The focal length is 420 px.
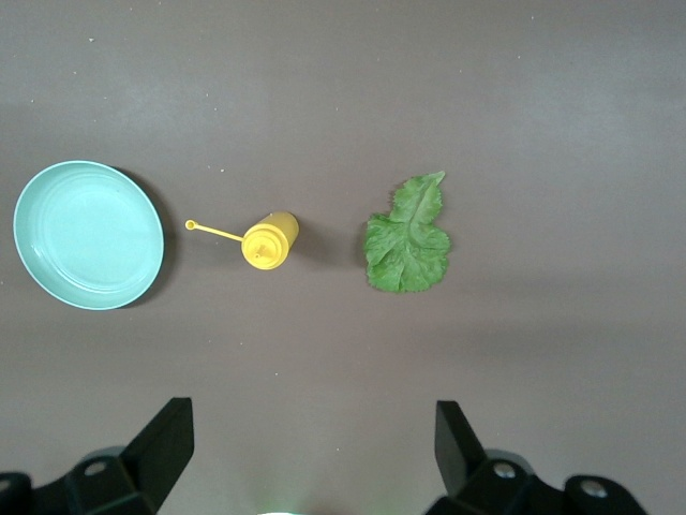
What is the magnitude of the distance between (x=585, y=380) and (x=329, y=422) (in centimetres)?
37.7

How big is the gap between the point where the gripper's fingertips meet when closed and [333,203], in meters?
0.408

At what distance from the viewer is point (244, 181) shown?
54.6 centimetres

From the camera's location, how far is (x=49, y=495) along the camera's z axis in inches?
4.05

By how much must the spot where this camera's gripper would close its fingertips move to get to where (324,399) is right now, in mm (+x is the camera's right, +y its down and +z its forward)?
(-21, 146, 444)

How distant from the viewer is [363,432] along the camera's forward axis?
61.8 centimetres

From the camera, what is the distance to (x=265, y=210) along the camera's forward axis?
55.3 centimetres

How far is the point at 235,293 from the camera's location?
578mm

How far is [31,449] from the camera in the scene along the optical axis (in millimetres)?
635

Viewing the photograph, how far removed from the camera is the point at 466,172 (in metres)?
0.537

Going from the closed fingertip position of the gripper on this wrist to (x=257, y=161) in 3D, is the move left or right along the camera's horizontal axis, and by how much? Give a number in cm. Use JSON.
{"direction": "left", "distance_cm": 10.4}

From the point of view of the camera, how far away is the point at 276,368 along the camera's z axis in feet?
1.968

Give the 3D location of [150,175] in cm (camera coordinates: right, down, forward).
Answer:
(-25.9, -11.1, 54.7)

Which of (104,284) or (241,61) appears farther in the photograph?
(104,284)

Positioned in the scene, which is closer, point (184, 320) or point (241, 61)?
point (241, 61)

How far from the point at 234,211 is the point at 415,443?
0.429m

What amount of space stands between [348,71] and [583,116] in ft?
0.991

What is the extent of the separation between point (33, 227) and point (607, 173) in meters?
0.762

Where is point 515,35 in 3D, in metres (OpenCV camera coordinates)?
(0.207, -0.273, 0.503)

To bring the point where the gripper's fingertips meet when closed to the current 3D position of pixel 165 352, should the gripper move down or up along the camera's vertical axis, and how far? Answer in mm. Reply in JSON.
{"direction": "down", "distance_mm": 75}

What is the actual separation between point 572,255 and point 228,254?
466 millimetres

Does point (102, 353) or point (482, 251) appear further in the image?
point (102, 353)

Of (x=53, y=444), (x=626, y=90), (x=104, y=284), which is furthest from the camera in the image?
(x=53, y=444)

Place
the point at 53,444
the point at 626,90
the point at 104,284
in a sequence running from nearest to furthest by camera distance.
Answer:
the point at 626,90 → the point at 104,284 → the point at 53,444

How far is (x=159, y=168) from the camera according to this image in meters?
0.545

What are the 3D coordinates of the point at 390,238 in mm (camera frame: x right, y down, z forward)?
(58, -27, 543)

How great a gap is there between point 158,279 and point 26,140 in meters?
0.247
